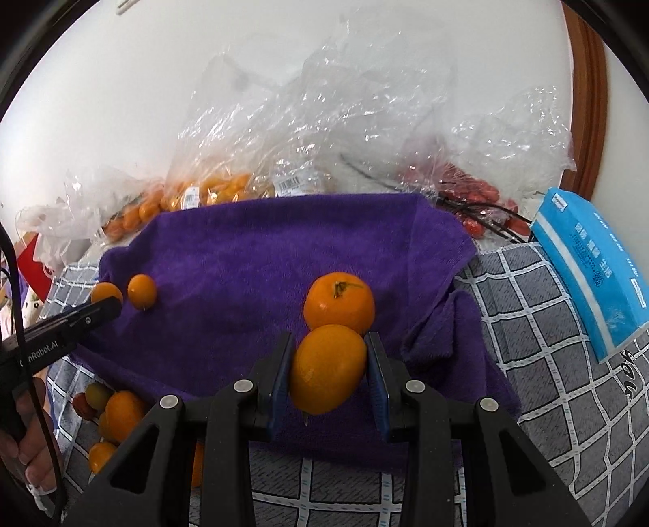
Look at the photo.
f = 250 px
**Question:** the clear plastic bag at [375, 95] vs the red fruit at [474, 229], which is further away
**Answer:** the red fruit

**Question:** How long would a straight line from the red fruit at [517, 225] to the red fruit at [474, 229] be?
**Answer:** roughly 6.5 cm

